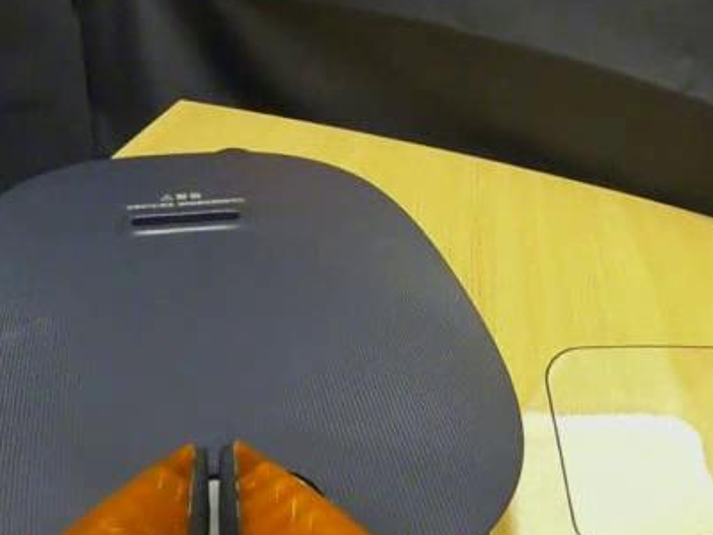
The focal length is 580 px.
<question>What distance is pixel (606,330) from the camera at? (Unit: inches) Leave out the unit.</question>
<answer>19.8</answer>
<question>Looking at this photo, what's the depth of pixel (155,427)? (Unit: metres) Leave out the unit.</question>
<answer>0.155</answer>
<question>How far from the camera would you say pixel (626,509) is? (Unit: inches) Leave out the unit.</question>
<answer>13.3</answer>
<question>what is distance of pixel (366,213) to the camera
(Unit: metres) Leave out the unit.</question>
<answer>0.251</answer>
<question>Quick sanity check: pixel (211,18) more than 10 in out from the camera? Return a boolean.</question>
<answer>True</answer>
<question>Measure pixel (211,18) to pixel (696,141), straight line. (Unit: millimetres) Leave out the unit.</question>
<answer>673</answer>
